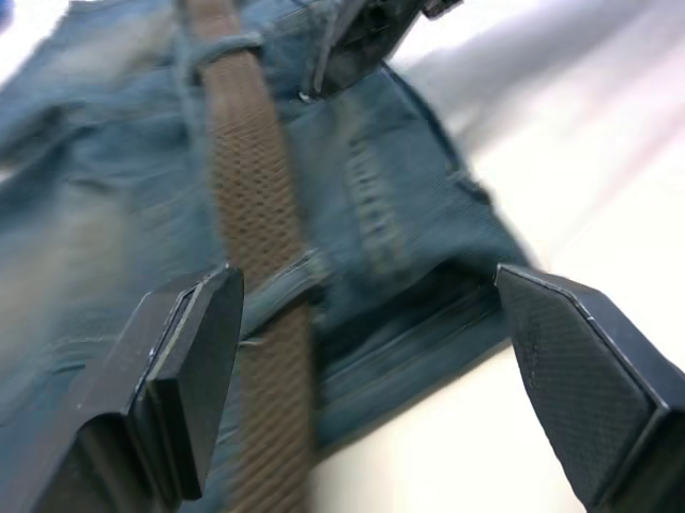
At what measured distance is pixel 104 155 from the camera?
0.240 metres

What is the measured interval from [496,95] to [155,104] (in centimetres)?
19.3

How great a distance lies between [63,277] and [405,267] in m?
0.163

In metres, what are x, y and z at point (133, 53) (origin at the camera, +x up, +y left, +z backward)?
(0.140, 0.143, -0.288)

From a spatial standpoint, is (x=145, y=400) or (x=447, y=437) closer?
(x=145, y=400)

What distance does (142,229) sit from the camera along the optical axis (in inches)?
8.21

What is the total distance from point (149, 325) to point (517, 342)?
0.073 m

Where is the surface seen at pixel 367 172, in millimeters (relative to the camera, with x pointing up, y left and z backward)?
(35, -11, -175)

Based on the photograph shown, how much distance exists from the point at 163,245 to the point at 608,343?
184mm

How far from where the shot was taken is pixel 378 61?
207 millimetres

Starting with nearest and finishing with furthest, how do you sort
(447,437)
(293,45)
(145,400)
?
(145,400) < (447,437) < (293,45)

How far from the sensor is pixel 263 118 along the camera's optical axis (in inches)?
8.44

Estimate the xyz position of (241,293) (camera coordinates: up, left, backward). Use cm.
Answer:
(-0.8, 2.2, -9.5)

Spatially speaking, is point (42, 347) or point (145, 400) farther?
point (42, 347)

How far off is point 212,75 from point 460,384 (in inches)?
8.55

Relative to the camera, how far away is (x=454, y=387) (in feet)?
0.451

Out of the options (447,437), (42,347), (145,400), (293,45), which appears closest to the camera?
(145,400)

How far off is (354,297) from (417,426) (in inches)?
1.82

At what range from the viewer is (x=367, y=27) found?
0.634 feet

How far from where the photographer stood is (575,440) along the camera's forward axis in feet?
0.234

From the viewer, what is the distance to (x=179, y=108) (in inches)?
9.69

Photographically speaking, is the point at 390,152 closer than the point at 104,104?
Yes

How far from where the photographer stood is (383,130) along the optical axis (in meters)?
0.188
